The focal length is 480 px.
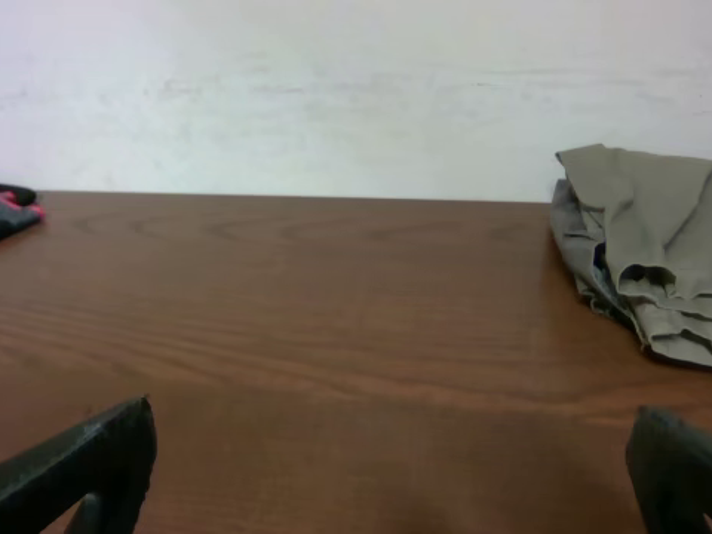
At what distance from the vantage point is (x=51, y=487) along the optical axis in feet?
0.233

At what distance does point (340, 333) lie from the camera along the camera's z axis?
0.403 meters

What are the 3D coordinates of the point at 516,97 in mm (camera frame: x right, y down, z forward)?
(184, -194, 534)

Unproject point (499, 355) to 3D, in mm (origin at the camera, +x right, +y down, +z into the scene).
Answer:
(110, 67, 361)

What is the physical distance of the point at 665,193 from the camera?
408 millimetres

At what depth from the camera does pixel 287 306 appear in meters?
0.445

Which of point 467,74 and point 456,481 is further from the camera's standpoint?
point 467,74

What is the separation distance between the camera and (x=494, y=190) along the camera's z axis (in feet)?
1.960

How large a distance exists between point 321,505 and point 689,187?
403 millimetres

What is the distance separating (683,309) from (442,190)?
34.0cm

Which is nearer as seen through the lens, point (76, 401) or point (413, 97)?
point (76, 401)

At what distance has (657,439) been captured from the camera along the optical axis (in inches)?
3.23

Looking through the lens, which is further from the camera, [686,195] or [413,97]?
[413,97]

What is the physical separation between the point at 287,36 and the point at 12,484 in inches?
23.07

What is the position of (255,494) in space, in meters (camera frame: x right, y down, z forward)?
(-0.057, 0.131, 0.280)

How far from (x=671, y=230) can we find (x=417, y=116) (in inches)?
12.37

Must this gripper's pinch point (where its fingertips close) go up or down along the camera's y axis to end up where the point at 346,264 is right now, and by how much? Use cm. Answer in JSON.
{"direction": "up", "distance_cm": 3.7}

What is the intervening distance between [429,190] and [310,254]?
192 mm

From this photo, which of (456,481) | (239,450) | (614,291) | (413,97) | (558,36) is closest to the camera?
(456,481)

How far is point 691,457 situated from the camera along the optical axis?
0.237 feet

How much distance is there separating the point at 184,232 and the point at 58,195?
0.937 feet

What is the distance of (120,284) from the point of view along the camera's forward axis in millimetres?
503

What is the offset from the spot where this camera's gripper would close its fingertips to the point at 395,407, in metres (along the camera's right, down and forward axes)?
(0.020, 0.061, 0.232)

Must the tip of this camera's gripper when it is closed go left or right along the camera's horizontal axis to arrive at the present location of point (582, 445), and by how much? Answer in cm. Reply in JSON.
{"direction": "right", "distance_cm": 13.2}

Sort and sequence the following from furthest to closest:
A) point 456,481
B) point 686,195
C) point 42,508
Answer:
point 686,195 > point 456,481 > point 42,508

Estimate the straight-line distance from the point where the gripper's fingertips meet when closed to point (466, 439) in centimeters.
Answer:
22.5

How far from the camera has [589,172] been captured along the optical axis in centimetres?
44.6
